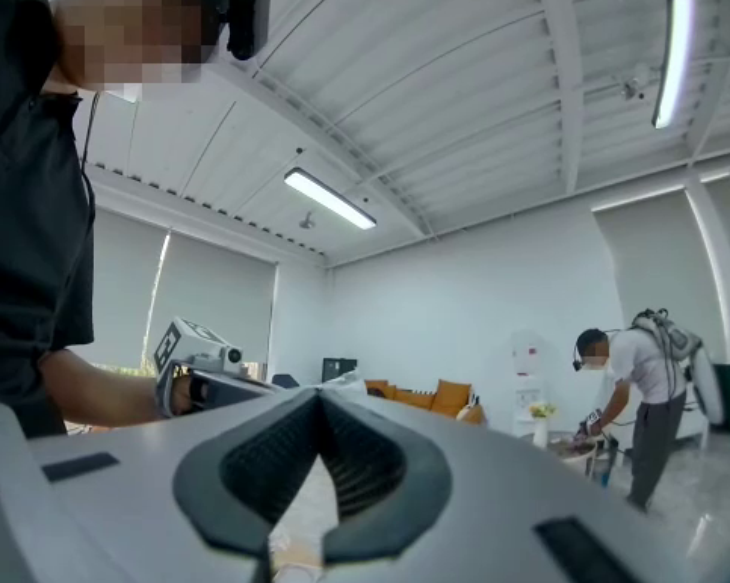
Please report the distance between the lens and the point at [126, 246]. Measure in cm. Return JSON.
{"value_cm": 186}
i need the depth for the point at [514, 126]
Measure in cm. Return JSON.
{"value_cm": 161}
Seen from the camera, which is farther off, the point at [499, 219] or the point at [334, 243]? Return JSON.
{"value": "point at [334, 243]"}
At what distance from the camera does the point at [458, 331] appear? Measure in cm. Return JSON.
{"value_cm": 283}
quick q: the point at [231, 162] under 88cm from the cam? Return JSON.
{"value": false}
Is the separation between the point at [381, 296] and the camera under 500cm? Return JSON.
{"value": true}
